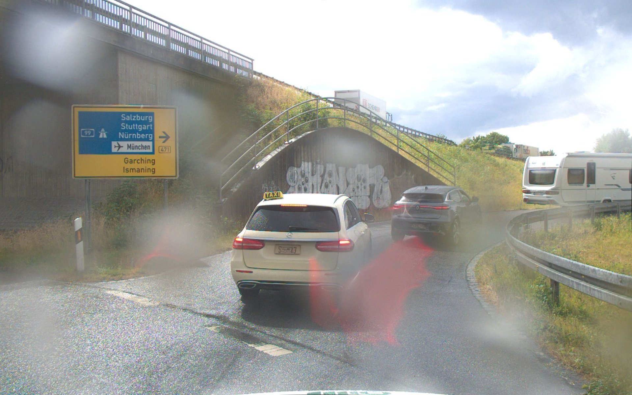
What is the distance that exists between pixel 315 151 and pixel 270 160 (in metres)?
2.76

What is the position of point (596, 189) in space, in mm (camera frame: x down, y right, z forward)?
(-217, 12392, 23872)

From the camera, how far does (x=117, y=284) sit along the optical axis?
894cm

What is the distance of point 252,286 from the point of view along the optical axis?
6.80 meters

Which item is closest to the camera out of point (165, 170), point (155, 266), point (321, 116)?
point (155, 266)

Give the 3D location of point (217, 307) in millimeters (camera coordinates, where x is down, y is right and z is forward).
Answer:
(1390, -1332, 6821)

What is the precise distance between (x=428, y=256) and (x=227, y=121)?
10659 mm

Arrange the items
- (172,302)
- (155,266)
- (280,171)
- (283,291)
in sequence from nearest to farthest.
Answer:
(283,291) → (172,302) → (155,266) → (280,171)

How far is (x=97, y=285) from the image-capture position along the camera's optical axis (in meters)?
9.11

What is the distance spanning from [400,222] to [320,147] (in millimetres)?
8152

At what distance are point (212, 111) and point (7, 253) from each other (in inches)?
432

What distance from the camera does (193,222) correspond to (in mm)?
16596

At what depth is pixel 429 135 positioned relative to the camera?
63.2 meters

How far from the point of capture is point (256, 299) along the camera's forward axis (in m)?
6.80

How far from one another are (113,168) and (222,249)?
11.4 feet

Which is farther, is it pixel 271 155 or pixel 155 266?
pixel 271 155

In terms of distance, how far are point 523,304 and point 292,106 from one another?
18804 millimetres

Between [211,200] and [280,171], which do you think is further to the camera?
[280,171]

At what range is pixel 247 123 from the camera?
21.5 m

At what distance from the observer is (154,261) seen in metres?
11.8

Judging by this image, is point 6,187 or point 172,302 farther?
point 6,187

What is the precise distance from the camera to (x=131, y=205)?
54.8 ft

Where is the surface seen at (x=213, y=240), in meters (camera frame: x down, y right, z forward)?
(1.21, -2.94, 14.53)
